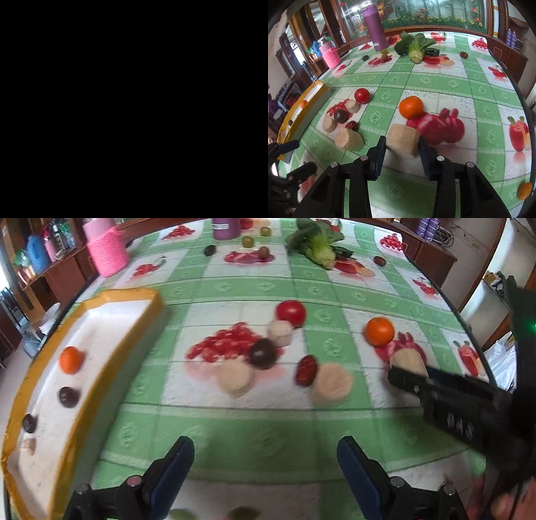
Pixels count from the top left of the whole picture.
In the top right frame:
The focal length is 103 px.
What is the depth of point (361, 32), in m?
0.978
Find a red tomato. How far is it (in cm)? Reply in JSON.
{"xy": [362, 95], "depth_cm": 17.8}
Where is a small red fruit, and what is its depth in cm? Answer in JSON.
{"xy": [351, 125], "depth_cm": 15.3}
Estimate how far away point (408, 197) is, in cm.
9.1
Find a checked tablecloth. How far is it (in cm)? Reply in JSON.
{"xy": [435, 80], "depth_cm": 19.8}
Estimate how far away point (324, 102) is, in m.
0.236
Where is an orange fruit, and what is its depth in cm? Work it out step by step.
Position in the image: (411, 107)
Edges: (399, 111), (423, 104)
Size in pixels = √((423 − 399)² + (111 − 104)²) = 25 px
True size ≈ 3.6 cm
Distance from the camera = focal length × true size / size in pixels = 103 × 3.6 / 25 = 14.8 cm
